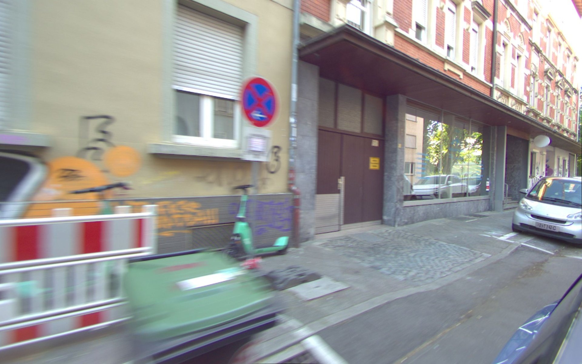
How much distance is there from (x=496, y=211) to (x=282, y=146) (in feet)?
34.6

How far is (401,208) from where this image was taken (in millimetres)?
7974

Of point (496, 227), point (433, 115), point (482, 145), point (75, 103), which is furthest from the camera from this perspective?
point (482, 145)

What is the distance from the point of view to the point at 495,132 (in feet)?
39.9

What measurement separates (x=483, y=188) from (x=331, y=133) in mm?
9389

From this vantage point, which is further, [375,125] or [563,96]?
[563,96]

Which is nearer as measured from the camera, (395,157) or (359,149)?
(359,149)

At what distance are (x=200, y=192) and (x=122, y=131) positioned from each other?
4.39 ft

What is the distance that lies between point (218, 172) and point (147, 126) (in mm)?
1208

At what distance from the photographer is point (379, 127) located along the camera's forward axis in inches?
323

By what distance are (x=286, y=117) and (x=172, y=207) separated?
256 centimetres

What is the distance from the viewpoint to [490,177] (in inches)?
478

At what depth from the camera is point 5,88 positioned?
3334 mm

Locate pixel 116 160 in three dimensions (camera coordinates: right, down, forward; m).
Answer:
(-2.20, -0.23, 3.88)

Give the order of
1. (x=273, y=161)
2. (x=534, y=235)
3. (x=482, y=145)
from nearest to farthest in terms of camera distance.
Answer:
(x=273, y=161)
(x=534, y=235)
(x=482, y=145)

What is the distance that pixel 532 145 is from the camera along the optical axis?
14.2 metres

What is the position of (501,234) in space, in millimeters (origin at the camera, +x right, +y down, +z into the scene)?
(5296, 1326, 7445)

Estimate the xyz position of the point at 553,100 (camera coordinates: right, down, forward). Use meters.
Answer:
(16.01, -4.53, 18.12)

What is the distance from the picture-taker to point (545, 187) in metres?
7.92

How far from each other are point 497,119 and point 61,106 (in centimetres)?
1327

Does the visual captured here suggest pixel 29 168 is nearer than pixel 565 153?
Yes

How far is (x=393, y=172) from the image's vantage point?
26.2 ft

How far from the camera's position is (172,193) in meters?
4.33
